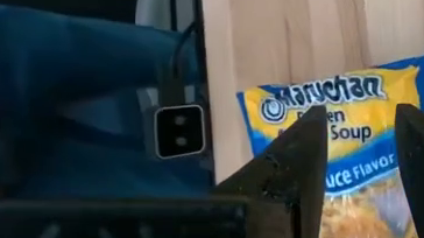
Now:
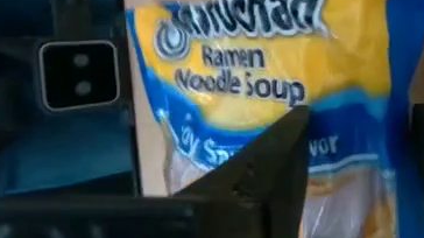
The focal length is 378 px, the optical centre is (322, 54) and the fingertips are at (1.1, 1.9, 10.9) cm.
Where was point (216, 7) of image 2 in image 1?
[310, 87]
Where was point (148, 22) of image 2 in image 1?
[255, 100]
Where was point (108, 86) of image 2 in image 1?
[197, 140]
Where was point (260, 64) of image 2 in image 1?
[342, 119]
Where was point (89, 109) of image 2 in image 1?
[185, 157]
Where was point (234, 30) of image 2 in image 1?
[323, 101]
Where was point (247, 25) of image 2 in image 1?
[333, 97]
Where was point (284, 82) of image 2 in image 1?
[358, 128]
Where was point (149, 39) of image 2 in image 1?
[256, 110]
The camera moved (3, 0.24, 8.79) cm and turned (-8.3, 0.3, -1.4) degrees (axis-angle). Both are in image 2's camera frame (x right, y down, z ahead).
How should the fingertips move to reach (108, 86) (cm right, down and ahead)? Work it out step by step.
Match in image 1: (197, 140)
Lens distortion: small
Without the rotation = (197, 140) rotated by (8.3, -0.3, 1.4) degrees = (196, 81)
Parallax in x = 196 - 108 = 88 px
Pixels from centre = 196 - 322 = -126 px
Depth = (focal length * move right - pixels from centre * move ahead) / parallax = (378 * 3 - (-126) * 8.79) / 88 = (1134 - (-1107.54)) / 88 = 2241.54 / 88 = 25.5 cm
Right of the camera: about -14.6 cm
Down from the camera: about 2.2 cm
Offset = (right, down, depth) - fingertips = (-14.6, 2.2, 25.5) - (1.1, 1.9, 10.9) = (-15.7, 0.3, 14.6) cm
Between the fingers? no
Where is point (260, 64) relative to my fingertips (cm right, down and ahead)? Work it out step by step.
Match in image 1: (342, 119)
Lens distortion: small
Without the rotation = (342, 119) rotated by (8.3, -0.3, 1.4) degrees = (339, 64)
Parallax in x = 339 - 260 = 79 px
Pixels from centre = 339 - 322 = 17 px
Depth = (focal length * move right - pixels from centre * move ahead) / parallax = (378 * 3 - 17 * 8.79) / 79 = (1134 - 149.43) / 79 = 984.57 / 79 = 12.5 cm
Right of the camera = (x - centre x) * depth / focal length = (260 - 322) * 12.5 / 378 = -2.1 cm
Down from the camera = (y - centre y) * depth / focal length = (64 - 54) * 12.5 / 378 = 0.3 cm
Offset = (right, down, depth) - fingertips = (-2.1, 0.3, 12.5) - (1.1, 1.9, 10.9) = (-3.2, -1.6, 1.6) cm
Between the fingers? no
